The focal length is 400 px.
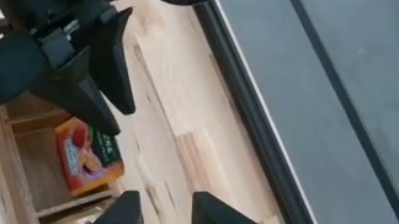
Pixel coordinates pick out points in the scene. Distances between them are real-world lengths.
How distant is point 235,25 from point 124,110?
5.128 feet

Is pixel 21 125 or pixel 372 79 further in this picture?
pixel 372 79

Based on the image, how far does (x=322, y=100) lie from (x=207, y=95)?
1.53 m

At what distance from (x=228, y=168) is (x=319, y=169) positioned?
1.38 meters

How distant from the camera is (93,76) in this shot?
0.993 feet

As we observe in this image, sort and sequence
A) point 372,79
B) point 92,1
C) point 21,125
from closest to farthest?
1. point 92,1
2. point 21,125
3. point 372,79

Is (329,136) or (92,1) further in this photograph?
(329,136)

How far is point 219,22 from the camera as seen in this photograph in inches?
19.81

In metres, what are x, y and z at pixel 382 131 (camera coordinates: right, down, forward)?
(0.839, 0.094, 2.043)

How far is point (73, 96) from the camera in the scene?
0.26 metres

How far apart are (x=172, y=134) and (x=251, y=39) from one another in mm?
1463

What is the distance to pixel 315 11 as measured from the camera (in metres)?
2.14

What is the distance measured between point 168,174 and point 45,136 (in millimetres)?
131

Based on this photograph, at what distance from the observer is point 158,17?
47.8cm

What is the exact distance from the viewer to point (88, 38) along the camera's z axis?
0.936 ft

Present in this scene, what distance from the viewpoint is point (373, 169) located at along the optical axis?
191.6cm

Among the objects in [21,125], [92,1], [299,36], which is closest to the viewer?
[92,1]

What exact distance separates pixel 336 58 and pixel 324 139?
0.47 metres

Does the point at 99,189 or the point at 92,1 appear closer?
the point at 92,1

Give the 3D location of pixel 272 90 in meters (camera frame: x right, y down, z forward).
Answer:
(0.299, -0.088, 1.781)

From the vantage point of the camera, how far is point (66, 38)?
0.24m

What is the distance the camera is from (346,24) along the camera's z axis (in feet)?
7.28

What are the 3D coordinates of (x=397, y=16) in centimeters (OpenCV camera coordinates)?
(107.5, -52.4, 247.6)
